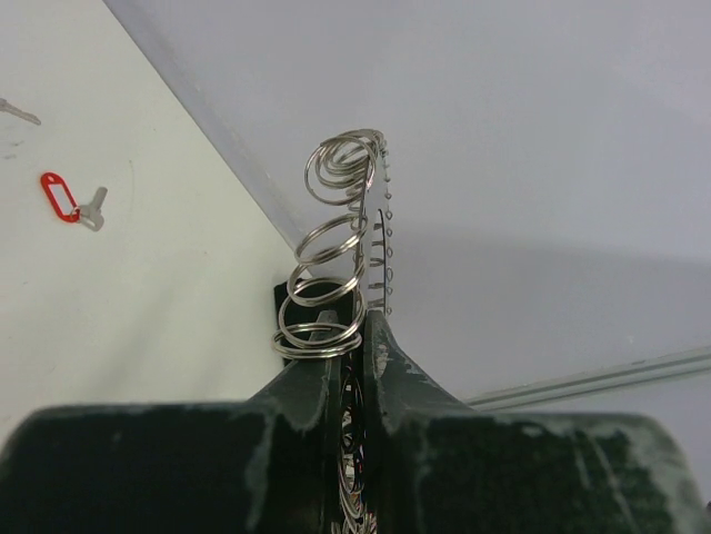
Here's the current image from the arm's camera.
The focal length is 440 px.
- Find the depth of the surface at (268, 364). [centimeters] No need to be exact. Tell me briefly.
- About 57 centimetres from the camera.
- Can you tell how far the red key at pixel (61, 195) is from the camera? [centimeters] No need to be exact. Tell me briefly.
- 39 centimetres or so.
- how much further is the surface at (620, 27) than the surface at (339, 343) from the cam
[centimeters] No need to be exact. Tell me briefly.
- 37 centimetres farther.
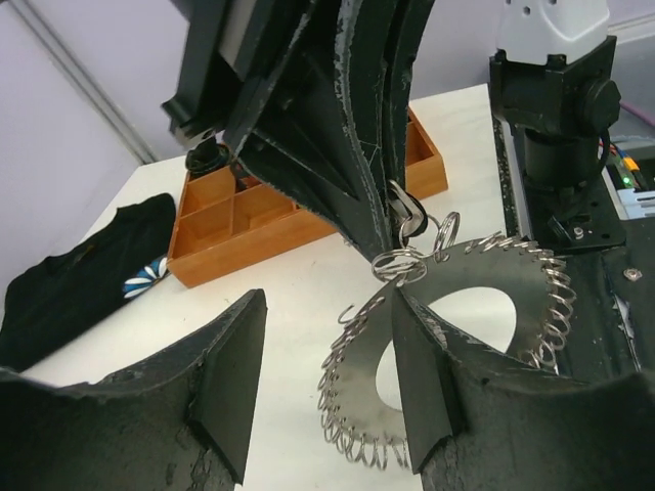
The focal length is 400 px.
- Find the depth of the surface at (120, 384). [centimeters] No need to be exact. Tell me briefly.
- About 7 centimetres from the camera.
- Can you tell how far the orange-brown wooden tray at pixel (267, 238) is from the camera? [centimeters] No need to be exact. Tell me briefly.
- 47 centimetres or so.
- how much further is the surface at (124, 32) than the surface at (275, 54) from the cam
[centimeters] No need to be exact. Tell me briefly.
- 57 centimetres farther.
